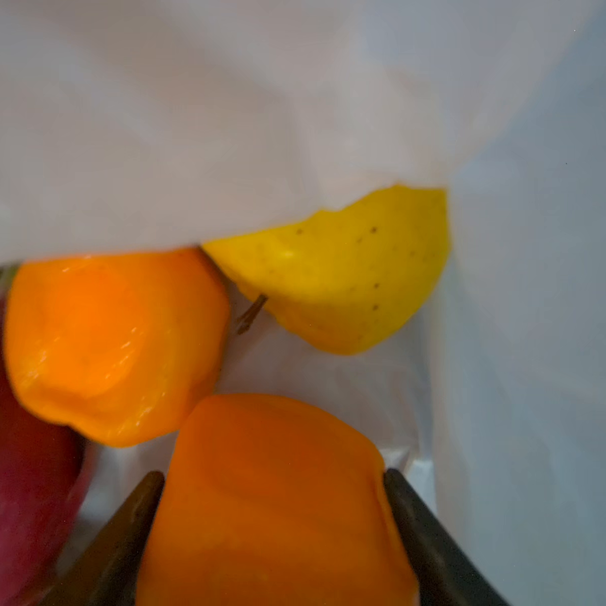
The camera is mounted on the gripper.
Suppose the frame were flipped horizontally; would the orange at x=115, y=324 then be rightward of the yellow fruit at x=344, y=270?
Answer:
Yes.
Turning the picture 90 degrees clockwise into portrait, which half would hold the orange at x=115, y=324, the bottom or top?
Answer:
Top.
